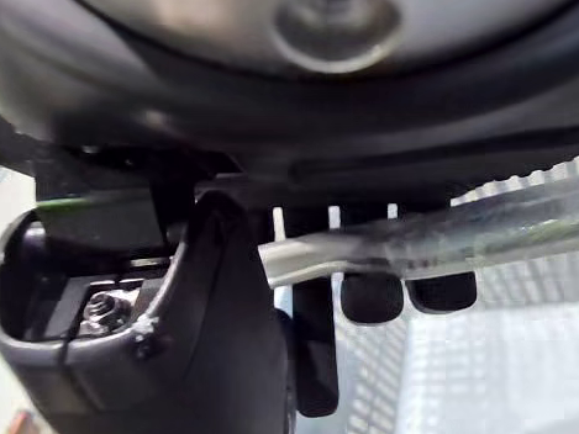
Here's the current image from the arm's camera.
Estimate, in the real 3D scene, the distance from the handle at column 535, row 222 to point column 270, row 331.
[A] 122 mm
[B] 63 mm
B
How much further away from here is the handle at column 535, row 222 than point column 156, row 408?
[A] 61 mm
[B] 33 mm
B
How far is point column 80, row 274 from where the picture was taken?
[A] 61 mm
[B] 39 mm
A
Is point column 85, row 206 more remote from the camera than point column 284, row 276?
[A] Yes
[B] No
B
From the camera, how far is point column 257, row 356?
[A] 142 mm
[B] 304 mm
[C] 31 mm
[D] 67 mm
D
